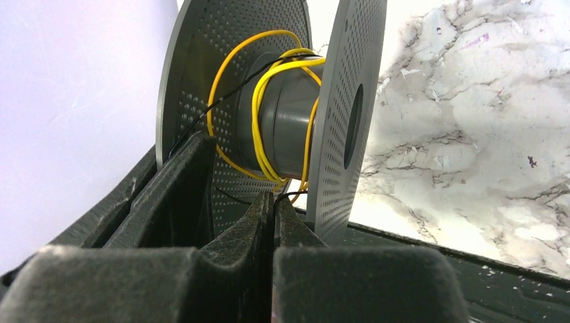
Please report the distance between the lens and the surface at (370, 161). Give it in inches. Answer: 13.3
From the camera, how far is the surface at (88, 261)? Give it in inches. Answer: 1.3
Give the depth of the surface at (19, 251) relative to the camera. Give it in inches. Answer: 20.0
